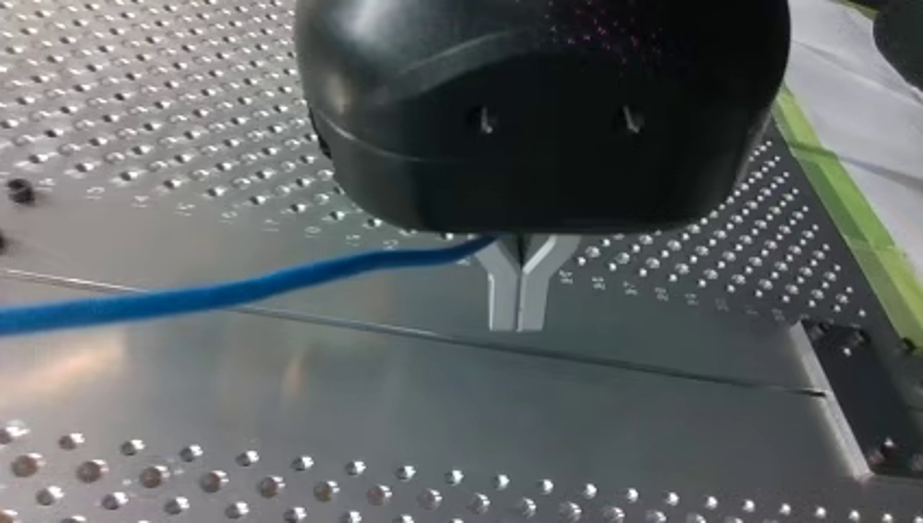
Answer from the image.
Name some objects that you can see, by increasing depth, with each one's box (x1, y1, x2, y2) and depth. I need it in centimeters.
1. black screw: [7, 179, 35, 205], 29.2 cm
2. black screw: [866, 438, 897, 466], 34.5 cm
3. black metal bracket: [801, 320, 923, 479], 36.3 cm
4. black screw: [842, 329, 869, 349], 40.3 cm
5. green tape: [773, 87, 923, 346], 48.1 cm

